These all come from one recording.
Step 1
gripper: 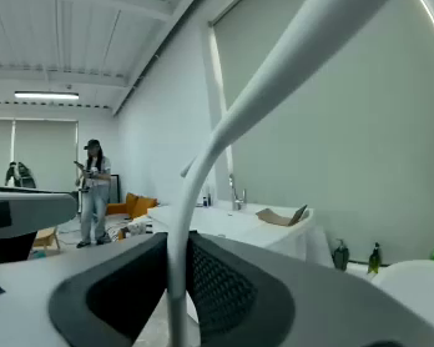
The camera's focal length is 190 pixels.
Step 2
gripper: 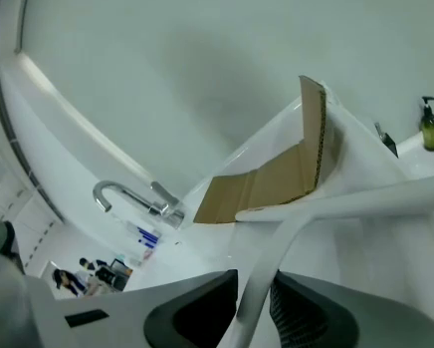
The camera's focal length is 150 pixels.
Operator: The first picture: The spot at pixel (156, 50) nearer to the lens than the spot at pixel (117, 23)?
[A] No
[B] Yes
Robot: [A] No
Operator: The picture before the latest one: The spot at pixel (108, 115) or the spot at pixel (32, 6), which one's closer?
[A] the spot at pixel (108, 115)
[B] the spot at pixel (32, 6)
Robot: [B] the spot at pixel (32, 6)
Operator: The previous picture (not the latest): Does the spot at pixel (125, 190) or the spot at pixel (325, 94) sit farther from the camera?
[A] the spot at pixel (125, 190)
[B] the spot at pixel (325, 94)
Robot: [A] the spot at pixel (125, 190)
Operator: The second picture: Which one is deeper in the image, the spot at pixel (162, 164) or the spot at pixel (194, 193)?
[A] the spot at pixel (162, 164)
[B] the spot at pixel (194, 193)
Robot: [A] the spot at pixel (162, 164)
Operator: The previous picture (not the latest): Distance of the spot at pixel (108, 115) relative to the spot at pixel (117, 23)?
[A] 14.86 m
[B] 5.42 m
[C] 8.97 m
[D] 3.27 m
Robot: [D] 3.27 m
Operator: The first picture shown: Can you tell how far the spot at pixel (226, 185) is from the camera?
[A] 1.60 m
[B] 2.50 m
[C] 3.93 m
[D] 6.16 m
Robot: [A] 1.60 m
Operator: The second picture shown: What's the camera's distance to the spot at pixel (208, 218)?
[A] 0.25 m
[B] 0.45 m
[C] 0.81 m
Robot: [A] 0.25 m
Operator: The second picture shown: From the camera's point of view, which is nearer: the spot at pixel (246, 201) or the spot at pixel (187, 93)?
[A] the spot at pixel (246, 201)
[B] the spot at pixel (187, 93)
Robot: [A] the spot at pixel (246, 201)
